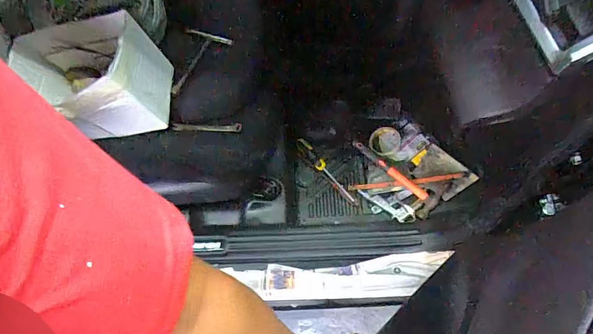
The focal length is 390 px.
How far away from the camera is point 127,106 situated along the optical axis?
702 mm

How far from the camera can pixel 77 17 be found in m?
0.71

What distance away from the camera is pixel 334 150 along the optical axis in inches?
43.81

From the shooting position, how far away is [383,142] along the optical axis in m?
1.11

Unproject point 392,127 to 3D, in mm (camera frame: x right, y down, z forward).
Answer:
(272, -112, 1113)

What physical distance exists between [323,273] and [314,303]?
80 mm

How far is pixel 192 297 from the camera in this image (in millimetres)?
267

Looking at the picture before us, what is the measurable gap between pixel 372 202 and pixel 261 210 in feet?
0.97

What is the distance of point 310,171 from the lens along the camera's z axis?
3.547 feet

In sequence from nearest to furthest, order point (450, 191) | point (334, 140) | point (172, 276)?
point (172, 276) < point (450, 191) < point (334, 140)

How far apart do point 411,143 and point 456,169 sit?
0.14 metres

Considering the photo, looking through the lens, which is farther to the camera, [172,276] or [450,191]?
[450,191]

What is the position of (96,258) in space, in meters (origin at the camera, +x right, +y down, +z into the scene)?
(-0.099, 0.045, 0.195)

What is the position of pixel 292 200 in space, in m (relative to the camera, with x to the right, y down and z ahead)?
(-0.011, 0.089, 1.033)

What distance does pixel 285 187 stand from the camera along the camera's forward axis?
101.7 centimetres

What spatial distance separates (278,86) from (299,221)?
35.3 centimetres

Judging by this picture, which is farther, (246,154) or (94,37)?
(246,154)

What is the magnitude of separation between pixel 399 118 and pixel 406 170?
0.502 feet

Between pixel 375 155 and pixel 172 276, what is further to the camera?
pixel 375 155

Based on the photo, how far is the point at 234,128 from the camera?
78.7 cm

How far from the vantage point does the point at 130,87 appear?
67.9cm

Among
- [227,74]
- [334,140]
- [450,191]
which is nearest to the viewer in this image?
[227,74]

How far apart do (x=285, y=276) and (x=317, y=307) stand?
0.12 meters
